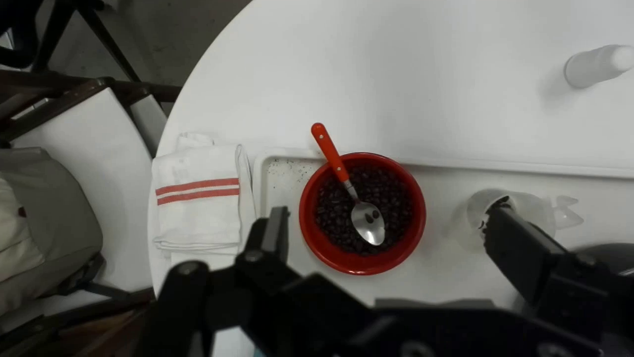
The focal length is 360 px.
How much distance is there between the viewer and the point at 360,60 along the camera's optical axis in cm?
50.9

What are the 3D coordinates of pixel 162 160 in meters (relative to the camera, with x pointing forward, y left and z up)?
(0.534, 0.225, 0.026)

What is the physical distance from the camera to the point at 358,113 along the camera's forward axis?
1.698 feet

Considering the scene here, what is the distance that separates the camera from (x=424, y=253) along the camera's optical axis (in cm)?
52.5

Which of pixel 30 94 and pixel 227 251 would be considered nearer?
pixel 227 251

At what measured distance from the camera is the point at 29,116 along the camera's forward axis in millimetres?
770

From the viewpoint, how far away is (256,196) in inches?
20.06

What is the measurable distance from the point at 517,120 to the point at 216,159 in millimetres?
412

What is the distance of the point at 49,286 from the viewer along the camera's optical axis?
73.8cm

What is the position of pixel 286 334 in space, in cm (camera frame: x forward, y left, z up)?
(9.9, 0.8, -4.2)

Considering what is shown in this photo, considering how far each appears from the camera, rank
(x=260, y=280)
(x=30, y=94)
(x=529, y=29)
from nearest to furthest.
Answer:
(x=260, y=280)
(x=529, y=29)
(x=30, y=94)

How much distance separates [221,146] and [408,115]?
10.45 inches

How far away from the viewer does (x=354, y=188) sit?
0.49 m

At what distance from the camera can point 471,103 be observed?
0.49m

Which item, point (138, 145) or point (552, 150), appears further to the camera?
point (138, 145)

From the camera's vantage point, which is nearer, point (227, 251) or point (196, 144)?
point (227, 251)

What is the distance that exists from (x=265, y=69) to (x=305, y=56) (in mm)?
63

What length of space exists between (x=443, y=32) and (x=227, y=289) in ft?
1.59

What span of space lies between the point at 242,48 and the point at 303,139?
0.16 meters

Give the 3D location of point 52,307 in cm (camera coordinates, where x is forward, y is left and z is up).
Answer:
(85.3, 61.9, -30.2)

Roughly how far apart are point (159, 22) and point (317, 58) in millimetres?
1093

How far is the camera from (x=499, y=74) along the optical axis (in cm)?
48.5

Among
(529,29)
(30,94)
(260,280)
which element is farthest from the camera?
(30,94)
